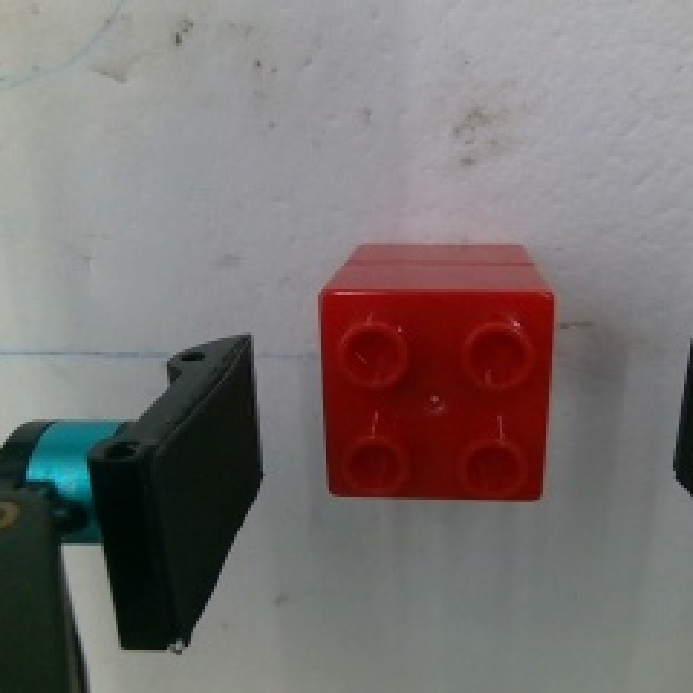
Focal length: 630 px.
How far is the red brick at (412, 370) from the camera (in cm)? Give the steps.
Actual size ≈ 3.1 cm
Endpoints: (323, 369), (551, 374)
Size in pixels = √((551 - 323)² + (374 - 369)²) = 228 px
Distance = focal length · actual size / size in pixels = 630 · 3.1 / 228 = 8.6 cm
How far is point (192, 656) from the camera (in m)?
0.153
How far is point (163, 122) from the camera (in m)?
0.115
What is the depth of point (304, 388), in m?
0.130
